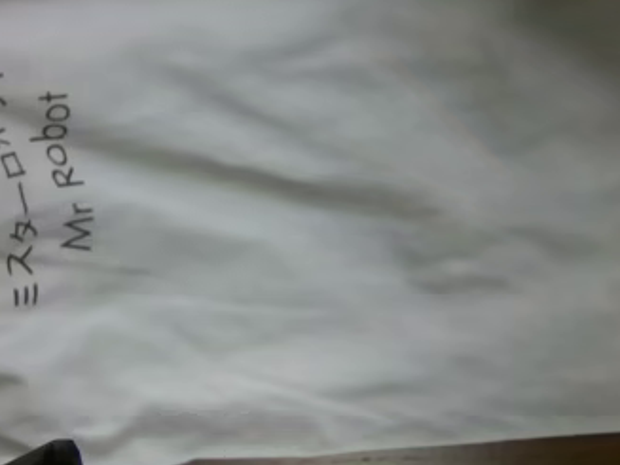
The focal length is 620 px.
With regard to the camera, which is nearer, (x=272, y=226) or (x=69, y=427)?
(x=272, y=226)

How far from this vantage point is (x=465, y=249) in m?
0.238

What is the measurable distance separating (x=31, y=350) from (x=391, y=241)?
0.567 ft

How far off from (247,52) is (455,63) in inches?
3.38

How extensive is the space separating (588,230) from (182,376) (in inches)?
7.08

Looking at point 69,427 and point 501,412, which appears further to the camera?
point 69,427

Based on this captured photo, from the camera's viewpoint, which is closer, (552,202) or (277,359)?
(552,202)

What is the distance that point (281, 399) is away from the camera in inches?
10.26

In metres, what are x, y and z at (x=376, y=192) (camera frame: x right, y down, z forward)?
(0.027, -0.016, 0.248)

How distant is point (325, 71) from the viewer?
0.254m

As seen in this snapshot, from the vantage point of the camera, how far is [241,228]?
26.4 centimetres

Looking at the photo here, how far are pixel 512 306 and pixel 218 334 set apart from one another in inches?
4.87

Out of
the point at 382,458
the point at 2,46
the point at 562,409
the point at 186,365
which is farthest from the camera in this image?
the point at 2,46

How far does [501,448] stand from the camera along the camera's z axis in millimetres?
235

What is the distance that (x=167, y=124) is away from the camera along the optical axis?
27.3 centimetres

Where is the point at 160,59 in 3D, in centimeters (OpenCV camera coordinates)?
(-6.2, -7.2, 27.4)

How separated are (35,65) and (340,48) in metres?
0.138

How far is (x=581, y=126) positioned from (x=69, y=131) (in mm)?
216

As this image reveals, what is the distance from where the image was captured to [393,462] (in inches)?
9.75

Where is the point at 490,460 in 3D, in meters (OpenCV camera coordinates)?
(0.073, 0.092, 0.236)

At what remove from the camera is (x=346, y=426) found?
0.831ft

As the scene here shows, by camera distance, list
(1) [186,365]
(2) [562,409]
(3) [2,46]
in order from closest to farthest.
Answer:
(2) [562,409] → (1) [186,365] → (3) [2,46]

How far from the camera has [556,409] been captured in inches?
9.00
